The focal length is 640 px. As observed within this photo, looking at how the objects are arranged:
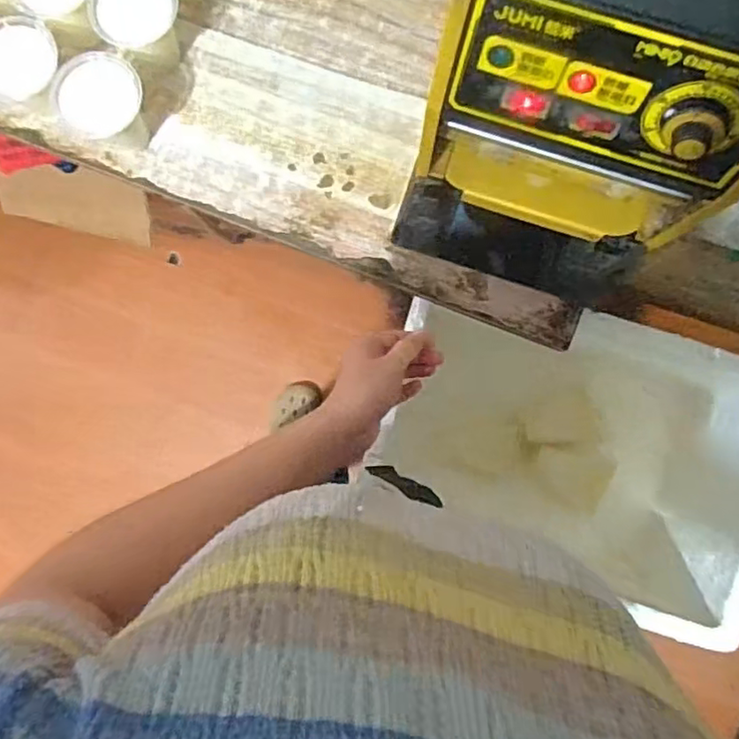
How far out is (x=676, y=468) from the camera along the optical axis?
0.905 metres

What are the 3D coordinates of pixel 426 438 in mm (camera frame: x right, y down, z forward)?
(79, 95, 898)

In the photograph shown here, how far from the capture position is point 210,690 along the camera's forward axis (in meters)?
0.232

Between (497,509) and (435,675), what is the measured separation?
2.213 feet

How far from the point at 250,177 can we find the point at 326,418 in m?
0.364

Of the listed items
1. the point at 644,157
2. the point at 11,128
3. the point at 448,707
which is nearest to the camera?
the point at 448,707

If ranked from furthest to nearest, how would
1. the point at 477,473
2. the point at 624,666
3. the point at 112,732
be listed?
the point at 477,473 → the point at 624,666 → the point at 112,732

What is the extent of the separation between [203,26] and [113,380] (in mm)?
972

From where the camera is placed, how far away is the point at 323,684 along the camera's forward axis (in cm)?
23.8

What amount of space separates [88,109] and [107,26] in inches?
3.83

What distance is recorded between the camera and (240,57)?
0.725 metres

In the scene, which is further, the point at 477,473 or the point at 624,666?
the point at 477,473

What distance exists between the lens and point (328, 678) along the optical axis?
0.241 metres

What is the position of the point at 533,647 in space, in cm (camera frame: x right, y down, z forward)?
(6.9, 11.7, 27.8)

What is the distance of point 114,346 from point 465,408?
3.059 feet

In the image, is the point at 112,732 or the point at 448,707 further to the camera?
the point at 448,707

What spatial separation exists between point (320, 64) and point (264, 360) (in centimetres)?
86.4

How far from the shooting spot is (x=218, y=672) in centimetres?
23.9

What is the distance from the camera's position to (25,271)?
140.5cm

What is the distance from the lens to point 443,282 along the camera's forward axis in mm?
706

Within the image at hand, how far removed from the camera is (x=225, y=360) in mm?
1501

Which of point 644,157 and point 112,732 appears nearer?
point 112,732

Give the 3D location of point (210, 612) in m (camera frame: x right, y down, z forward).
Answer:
(-0.066, 0.099, 0.267)
